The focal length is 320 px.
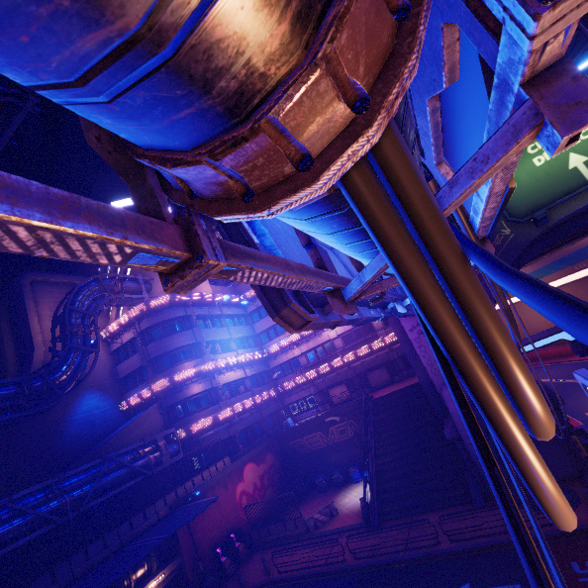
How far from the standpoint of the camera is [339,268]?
7.98 m

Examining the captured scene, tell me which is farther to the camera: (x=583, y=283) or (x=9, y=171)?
(x=9, y=171)

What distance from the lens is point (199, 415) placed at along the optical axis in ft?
93.7

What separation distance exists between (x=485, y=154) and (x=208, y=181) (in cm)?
151

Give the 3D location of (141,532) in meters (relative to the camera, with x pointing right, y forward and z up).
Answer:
(-9.35, 19.34, -14.54)

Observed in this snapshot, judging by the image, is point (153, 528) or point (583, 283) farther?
point (583, 283)

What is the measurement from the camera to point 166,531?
56.3 feet

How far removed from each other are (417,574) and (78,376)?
80.4 feet

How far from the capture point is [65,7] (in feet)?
2.39

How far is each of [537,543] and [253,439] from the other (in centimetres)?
2392

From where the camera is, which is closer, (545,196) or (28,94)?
(28,94)

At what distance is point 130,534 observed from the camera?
1885cm

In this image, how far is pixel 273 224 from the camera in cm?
571

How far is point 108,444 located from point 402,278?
94.9ft

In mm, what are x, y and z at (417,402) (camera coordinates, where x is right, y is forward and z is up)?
(10082, 25885, -8867)

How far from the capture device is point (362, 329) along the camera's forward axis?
35.2 metres

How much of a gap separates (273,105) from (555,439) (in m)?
21.8

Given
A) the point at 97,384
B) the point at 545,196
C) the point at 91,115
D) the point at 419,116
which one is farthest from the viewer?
the point at 97,384

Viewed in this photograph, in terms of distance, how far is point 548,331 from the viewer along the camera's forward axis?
600 inches

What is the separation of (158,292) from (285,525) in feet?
78.3

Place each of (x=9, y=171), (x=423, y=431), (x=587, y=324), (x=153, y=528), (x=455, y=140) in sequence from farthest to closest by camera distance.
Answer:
(x=9, y=171)
(x=423, y=431)
(x=153, y=528)
(x=455, y=140)
(x=587, y=324)

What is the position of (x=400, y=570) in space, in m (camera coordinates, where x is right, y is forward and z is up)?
(5.18, 15.37, -13.46)

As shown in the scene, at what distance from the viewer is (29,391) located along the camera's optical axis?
20029 mm
